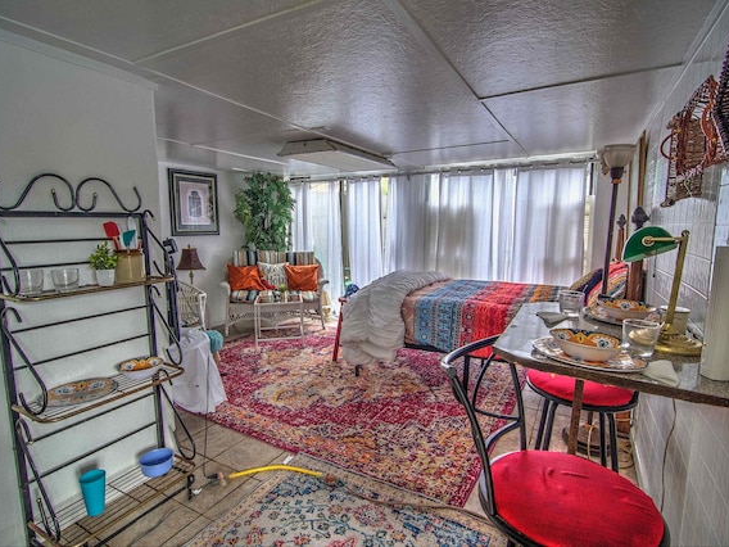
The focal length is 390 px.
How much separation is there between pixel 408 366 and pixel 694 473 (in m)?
2.71

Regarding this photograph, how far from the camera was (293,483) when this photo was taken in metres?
2.12

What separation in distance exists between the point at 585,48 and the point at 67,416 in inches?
99.2

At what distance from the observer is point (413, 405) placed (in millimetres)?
3023

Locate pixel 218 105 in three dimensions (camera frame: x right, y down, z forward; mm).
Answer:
(-884, -1016, 2343)

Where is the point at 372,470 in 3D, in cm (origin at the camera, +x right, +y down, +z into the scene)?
(5, 114, 223)

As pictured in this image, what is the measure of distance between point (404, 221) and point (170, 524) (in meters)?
4.26

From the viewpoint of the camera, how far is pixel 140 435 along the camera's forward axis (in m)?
2.06

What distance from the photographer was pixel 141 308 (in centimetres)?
203

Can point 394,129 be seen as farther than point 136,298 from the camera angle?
Yes

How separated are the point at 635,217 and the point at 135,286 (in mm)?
2553

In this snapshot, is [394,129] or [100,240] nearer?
[100,240]

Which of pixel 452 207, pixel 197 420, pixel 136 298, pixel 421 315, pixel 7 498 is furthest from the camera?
pixel 452 207

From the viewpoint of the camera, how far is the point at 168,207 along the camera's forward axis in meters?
4.68

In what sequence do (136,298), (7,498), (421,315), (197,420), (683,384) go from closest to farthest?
(683,384)
(7,498)
(136,298)
(197,420)
(421,315)

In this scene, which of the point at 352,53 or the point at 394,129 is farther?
the point at 394,129

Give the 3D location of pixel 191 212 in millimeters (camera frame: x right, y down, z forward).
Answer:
(-2211, -780, 4942)

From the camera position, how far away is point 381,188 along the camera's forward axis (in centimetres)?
552

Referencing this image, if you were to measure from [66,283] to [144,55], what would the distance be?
3.29 feet

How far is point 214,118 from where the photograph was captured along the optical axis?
8.65ft

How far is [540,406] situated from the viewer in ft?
9.68

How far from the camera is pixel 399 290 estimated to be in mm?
3577

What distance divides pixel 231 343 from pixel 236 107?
302 cm
